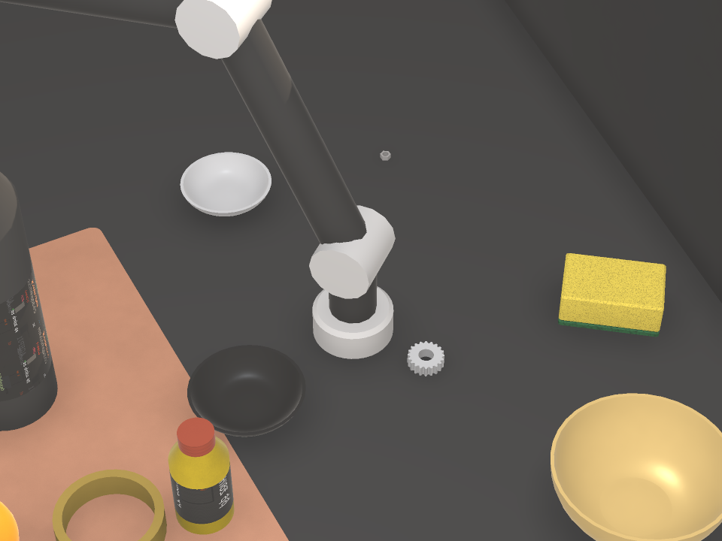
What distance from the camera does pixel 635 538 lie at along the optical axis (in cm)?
122.0

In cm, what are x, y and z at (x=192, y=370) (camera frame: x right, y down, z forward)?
(-15.4, 9.1, 142.4)

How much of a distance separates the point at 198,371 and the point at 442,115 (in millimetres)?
454

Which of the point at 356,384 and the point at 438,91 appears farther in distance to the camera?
the point at 438,91

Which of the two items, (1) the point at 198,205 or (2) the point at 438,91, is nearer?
(1) the point at 198,205

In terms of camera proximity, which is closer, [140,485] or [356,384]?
[140,485]

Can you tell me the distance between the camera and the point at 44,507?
51.78 inches

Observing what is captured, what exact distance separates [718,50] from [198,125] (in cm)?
57.4

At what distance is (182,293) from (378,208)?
0.224 meters

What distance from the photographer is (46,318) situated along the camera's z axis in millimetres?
1470

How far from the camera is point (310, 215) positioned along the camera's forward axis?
134.2 cm

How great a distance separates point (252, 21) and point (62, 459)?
41.7 cm

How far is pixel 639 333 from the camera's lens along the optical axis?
1453 mm

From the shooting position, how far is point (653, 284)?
1448mm

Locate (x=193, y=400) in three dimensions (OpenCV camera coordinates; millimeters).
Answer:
(-147, 114, 1372)

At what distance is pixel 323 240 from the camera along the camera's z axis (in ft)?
4.453

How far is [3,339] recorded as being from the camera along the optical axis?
129.6 centimetres
